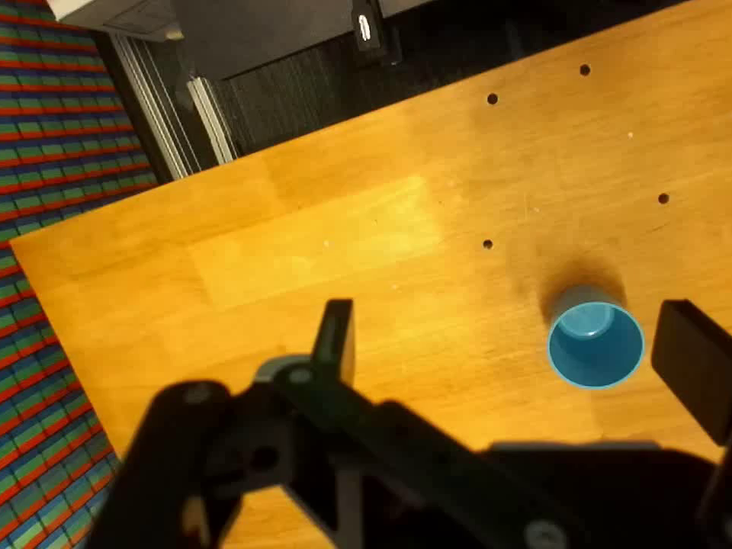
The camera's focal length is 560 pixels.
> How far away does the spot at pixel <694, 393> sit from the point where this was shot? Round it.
5 in.
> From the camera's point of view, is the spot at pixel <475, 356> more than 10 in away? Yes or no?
Yes.
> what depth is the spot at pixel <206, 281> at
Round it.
26 in.
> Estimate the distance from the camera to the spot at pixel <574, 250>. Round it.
21 in.
